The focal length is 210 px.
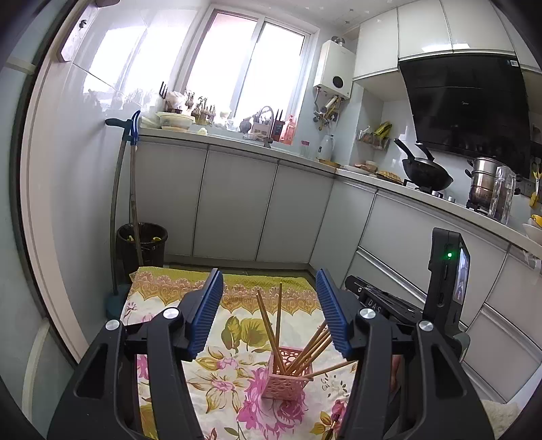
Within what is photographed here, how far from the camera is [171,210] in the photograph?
1.039m

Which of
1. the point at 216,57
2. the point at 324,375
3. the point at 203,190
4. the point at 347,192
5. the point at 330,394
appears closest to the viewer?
the point at 330,394

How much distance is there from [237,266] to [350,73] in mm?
1857

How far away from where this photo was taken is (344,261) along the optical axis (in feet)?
3.722

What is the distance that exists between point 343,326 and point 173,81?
188.0 centimetres

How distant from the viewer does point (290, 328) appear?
0.516 m

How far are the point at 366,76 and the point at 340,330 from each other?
5.695 ft

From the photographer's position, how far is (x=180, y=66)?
1.262 m

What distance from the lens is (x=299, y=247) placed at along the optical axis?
4.598ft

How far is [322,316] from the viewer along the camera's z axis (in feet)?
1.928

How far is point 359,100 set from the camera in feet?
4.738

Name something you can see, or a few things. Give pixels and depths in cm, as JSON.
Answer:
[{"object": "floral cloth", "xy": [230, 342], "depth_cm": 42.7}, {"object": "pink lattice holder", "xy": [288, 379], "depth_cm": 27.6}]

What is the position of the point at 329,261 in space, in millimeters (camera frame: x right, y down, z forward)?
(365, 253, 1263)

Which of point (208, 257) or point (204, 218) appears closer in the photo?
point (204, 218)

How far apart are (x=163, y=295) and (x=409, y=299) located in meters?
0.909

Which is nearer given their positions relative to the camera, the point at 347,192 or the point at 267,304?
the point at 267,304

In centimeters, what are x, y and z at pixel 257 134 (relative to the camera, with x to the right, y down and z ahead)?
(-10.5, -67.0, 150.6)

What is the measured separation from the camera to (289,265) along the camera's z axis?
56.37 inches
